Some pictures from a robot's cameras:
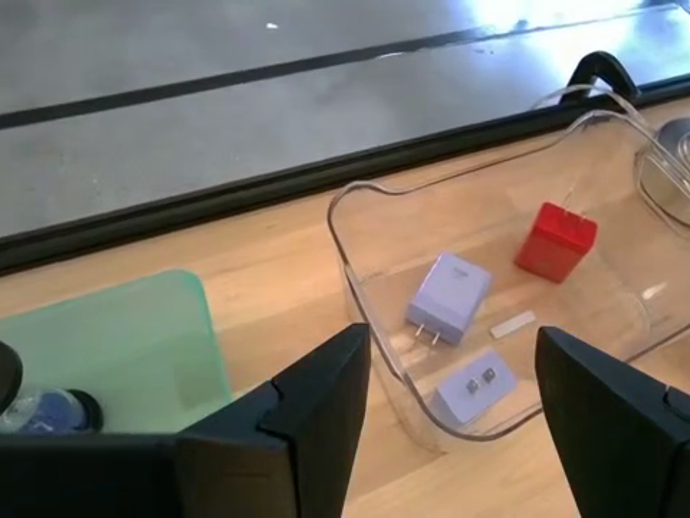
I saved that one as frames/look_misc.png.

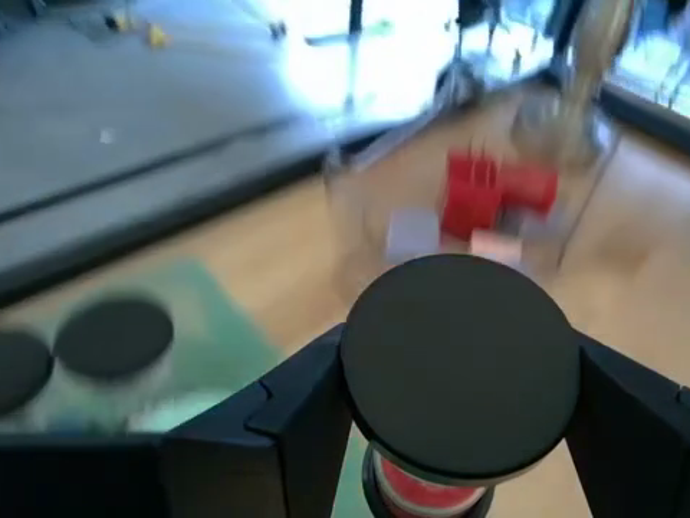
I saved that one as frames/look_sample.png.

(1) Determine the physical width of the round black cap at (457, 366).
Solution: Around 4.4 centimetres.
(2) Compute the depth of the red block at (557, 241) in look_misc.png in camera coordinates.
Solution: Around 35.3 centimetres.
